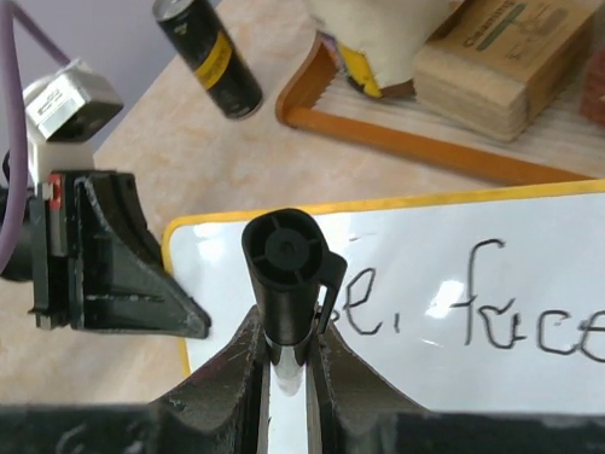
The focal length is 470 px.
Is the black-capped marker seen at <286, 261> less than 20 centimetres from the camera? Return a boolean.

true

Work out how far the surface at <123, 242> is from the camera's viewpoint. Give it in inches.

around 11.5 inches

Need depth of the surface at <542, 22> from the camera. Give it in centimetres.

around 36.3 centimetres

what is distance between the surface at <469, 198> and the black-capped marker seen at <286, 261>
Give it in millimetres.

around 164 millimetres

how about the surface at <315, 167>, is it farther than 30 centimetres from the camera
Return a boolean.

true

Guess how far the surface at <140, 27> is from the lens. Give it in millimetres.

around 707 millimetres

